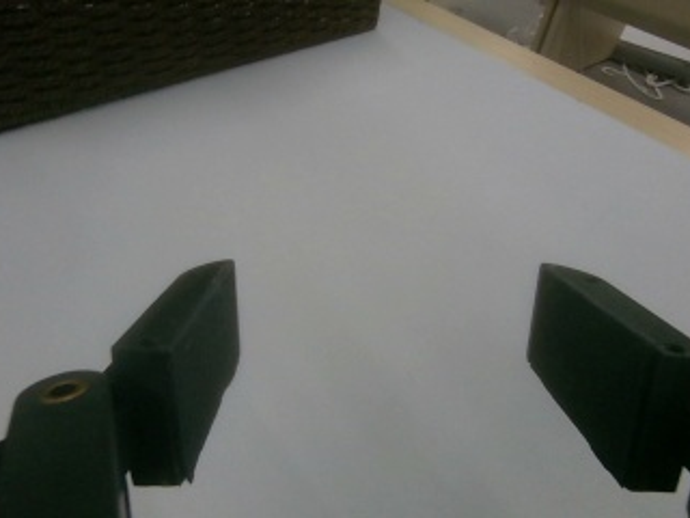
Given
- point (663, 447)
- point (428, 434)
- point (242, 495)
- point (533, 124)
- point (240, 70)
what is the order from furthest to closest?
point (240, 70), point (533, 124), point (428, 434), point (242, 495), point (663, 447)

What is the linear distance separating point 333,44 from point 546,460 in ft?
1.32

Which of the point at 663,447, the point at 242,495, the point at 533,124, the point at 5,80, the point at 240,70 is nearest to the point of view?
the point at 663,447

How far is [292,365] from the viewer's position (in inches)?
8.68

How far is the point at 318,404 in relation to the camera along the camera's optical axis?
0.21 m

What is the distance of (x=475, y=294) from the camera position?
257 millimetres

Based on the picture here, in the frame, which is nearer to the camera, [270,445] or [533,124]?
[270,445]

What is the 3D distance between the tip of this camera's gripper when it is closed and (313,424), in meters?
0.11

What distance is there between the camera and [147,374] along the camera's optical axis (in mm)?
68

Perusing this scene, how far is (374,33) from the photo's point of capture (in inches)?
18.81

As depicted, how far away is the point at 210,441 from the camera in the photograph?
0.20m

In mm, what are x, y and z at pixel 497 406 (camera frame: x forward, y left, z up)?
(214, -69, -67)

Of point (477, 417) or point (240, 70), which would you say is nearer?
point (477, 417)

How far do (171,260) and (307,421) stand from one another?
4.69 inches

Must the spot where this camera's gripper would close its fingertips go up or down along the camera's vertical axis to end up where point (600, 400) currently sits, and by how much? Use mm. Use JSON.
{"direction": "down", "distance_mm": 17}

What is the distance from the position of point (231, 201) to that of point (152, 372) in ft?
0.77

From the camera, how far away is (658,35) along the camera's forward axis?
51.07 inches

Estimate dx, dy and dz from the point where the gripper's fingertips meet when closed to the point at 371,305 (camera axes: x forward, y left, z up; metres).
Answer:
(0.135, -0.006, -0.018)

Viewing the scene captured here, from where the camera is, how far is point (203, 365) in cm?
7.9

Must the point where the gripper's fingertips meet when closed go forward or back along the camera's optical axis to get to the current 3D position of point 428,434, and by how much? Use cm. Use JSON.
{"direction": "forward", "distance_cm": 9.1}

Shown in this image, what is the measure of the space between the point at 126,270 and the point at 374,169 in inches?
6.75

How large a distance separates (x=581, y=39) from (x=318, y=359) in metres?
1.53

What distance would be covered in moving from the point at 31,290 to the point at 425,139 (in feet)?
0.90

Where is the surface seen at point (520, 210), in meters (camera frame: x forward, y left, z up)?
(0.308, -0.115, 0.032)

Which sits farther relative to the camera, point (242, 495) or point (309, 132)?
point (309, 132)

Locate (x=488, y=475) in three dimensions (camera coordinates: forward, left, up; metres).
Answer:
(0.193, -0.059, -0.090)

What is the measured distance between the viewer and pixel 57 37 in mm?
312
